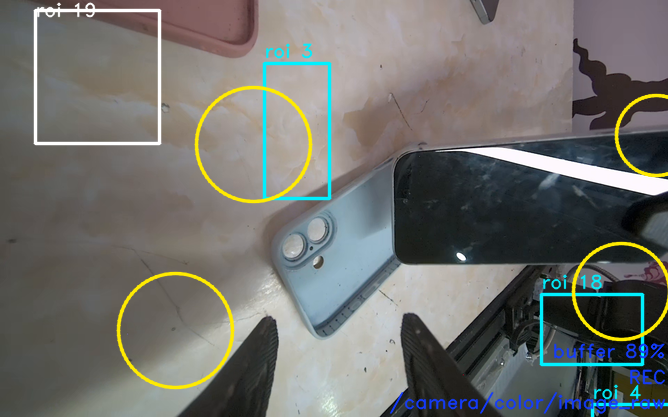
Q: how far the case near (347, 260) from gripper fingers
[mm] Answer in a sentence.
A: Distance from the claw tips to the case near (347, 260) is estimated at 69 millimetres.
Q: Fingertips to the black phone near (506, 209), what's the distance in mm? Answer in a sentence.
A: The distance separating the black phone near (506, 209) from the fingertips is 106 millimetres.
